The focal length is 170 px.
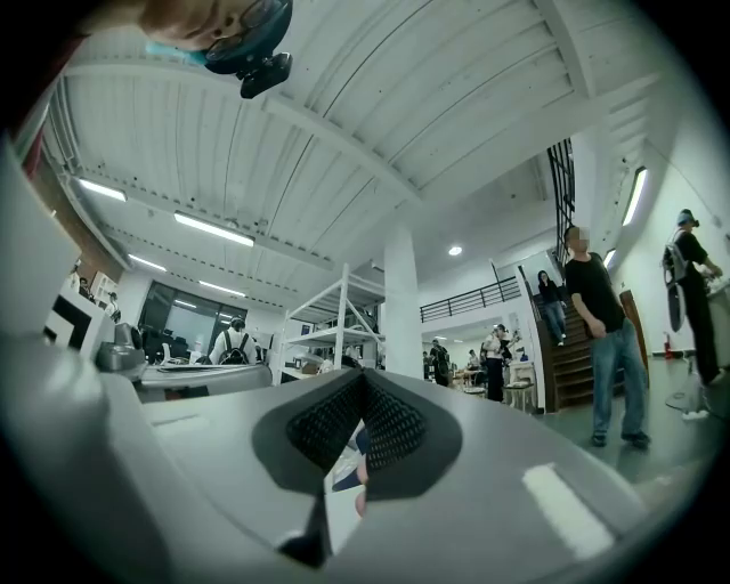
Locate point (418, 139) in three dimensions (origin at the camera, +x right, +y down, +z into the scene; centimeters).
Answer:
(50.1, -134.8, 128.0)

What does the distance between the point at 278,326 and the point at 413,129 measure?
628.6cm

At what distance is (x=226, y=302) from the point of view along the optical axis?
17.441 feet

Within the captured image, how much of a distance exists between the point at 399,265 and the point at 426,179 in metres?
1.01

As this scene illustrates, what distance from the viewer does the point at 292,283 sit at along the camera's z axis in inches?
163.96

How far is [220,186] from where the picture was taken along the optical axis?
5.445 feet

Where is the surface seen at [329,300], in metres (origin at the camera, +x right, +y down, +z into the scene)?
(-0.416, 0.185, 2.022)

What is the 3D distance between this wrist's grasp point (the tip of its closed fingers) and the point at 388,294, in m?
1.61

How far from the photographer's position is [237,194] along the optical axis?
151.8 cm

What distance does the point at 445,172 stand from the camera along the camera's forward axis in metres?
1.54

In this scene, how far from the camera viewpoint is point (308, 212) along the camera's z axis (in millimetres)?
2172

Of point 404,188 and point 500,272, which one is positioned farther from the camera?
point 500,272

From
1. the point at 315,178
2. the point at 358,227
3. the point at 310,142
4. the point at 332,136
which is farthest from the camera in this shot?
the point at 358,227

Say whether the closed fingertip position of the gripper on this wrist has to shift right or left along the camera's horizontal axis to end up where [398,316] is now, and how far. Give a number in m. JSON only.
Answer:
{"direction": "right", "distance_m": 0.318}

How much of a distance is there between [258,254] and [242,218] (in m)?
0.99

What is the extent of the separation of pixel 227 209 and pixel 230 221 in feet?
1.67

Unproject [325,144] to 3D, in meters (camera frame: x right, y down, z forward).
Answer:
(-0.368, -1.352, 1.366)

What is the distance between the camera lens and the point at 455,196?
1.52 metres

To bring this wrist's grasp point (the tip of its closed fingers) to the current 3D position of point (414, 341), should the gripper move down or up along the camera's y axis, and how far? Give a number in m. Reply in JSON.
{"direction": "down", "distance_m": 0.442}

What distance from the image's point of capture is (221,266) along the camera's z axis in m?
3.47

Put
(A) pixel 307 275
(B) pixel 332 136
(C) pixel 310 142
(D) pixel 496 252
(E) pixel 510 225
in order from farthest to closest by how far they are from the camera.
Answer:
(D) pixel 496 252 > (E) pixel 510 225 > (A) pixel 307 275 > (C) pixel 310 142 > (B) pixel 332 136

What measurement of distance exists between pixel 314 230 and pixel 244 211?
1072 mm

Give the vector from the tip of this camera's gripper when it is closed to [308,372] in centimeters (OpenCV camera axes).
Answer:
(-60.8, 91.9, 164.0)

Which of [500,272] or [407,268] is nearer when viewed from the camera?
[407,268]

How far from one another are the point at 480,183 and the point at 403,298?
53.15 inches

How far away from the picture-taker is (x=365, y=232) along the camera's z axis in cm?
248.8

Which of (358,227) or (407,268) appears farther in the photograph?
(358,227)
